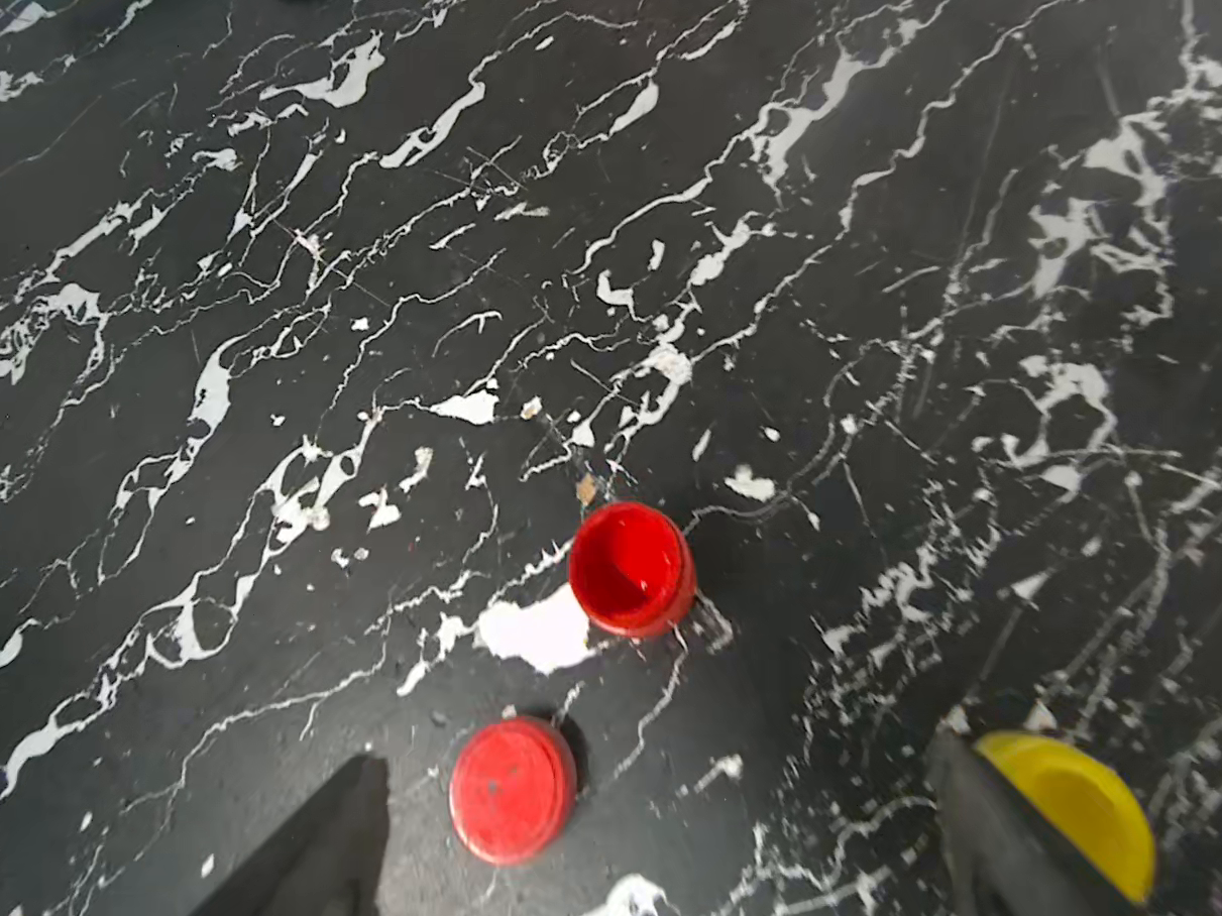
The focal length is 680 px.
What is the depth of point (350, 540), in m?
0.223
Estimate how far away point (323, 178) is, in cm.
27.4
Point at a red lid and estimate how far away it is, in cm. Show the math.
Pixel: (516, 761)
Edge pixels: (450, 790), (573, 790)
Size in the image = 573 - 450 = 123 px
Physical size: about 3.4 cm
Depth = focal length * physical size / size in the image = 680 * 3.4 / 123 = 18.8 cm
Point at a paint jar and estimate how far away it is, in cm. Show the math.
Pixel: (630, 567)
Edge pixels: (569, 570), (694, 570)
Size in the image = 694 - 569 = 125 px
Physical size: about 3.4 cm
Depth = focal length * physical size / size in the image = 680 * 3.4 / 125 = 18.5 cm
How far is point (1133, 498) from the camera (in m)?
0.196
